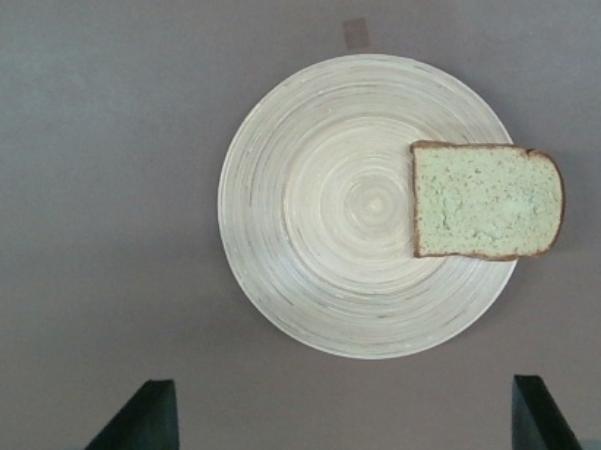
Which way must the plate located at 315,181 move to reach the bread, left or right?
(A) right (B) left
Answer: A
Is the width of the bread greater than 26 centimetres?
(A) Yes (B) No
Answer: B
